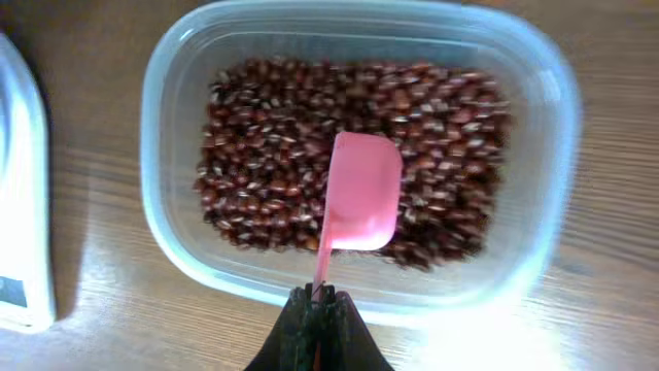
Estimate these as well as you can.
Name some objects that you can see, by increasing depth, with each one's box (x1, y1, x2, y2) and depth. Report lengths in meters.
- clear plastic container: [141, 1, 581, 326]; 0.109 m
- white plastic device: [0, 34, 56, 333]; 0.234 m

